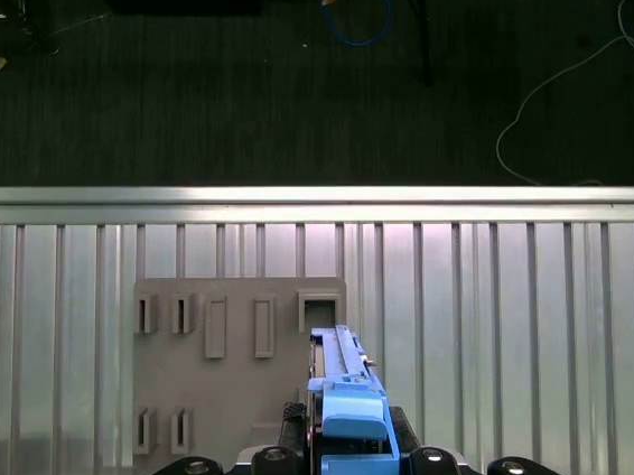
Operator: Looking at this photo, what's the depth of the spot at pixel (534, 251) in inches? A rough figure will do. Tell me briefly.
Robot: Roughly 18 inches from the viewpoint.
Operator: Looking at this photo, what's the depth of the spot at pixel (416, 207) in inches? A rough figure will do. Tell me briefly.
Robot: Roughly 18 inches from the viewpoint.
Operator: Looking at this photo, what's the depth of the spot at pixel (165, 325) in inches? A rough figure will do. Tell me briefly.
Robot: Roughly 17 inches from the viewpoint.
Operator: Looking at this photo, what's the depth of the spot at pixel (494, 91) in inches? A rough figure will do. Tell me briefly.
Robot: Roughly 52 inches from the viewpoint.
Operator: Looking at this photo, what's the depth of the spot at pixel (164, 27) in inches? A rough figure will do. Tell me briefly.
Robot: Roughly 50 inches from the viewpoint.
